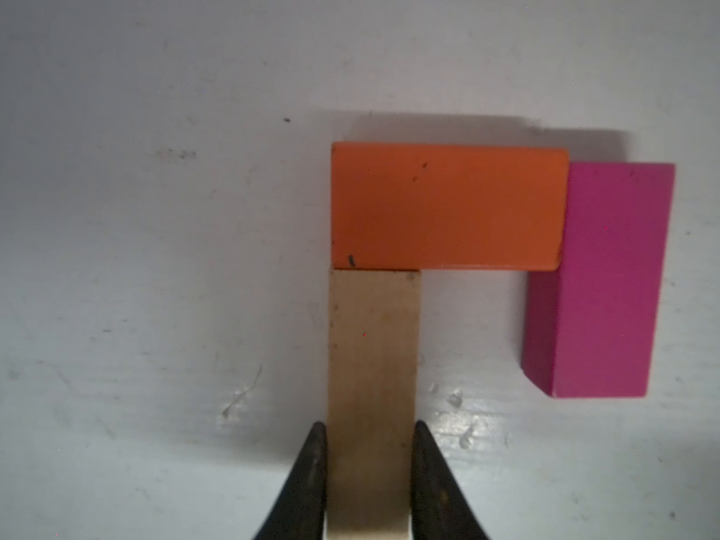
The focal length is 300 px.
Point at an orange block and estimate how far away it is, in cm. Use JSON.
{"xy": [447, 205], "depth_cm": 7.6}
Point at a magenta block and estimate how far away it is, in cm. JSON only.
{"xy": [601, 281], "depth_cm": 8.0}
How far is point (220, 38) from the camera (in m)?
0.08
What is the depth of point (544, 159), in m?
0.07
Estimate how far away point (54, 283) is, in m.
0.09
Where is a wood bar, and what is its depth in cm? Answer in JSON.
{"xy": [372, 346], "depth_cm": 8.0}
